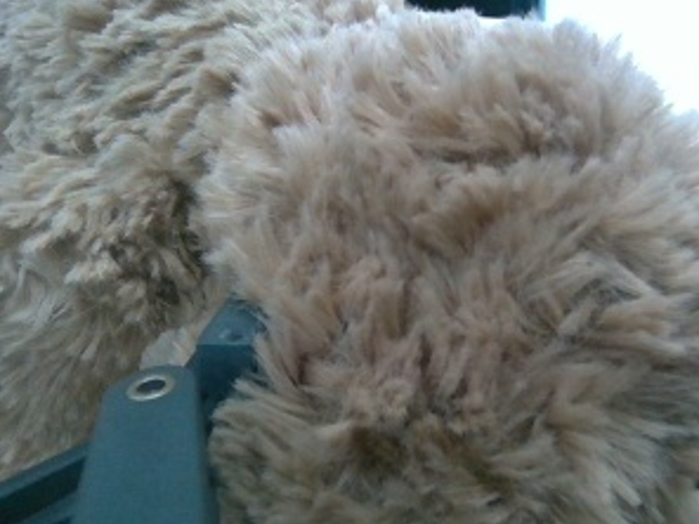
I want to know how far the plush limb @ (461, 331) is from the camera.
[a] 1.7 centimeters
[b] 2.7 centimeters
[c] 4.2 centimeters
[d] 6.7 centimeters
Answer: d
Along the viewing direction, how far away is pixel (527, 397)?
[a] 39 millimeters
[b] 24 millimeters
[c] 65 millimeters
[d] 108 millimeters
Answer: c
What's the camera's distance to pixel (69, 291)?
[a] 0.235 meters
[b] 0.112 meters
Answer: b
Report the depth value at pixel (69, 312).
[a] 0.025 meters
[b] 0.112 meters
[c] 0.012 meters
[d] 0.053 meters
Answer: b
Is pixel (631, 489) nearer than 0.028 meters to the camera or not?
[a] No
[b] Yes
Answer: a
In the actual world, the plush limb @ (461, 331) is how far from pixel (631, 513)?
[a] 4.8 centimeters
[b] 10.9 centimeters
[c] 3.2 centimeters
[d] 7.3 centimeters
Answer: c
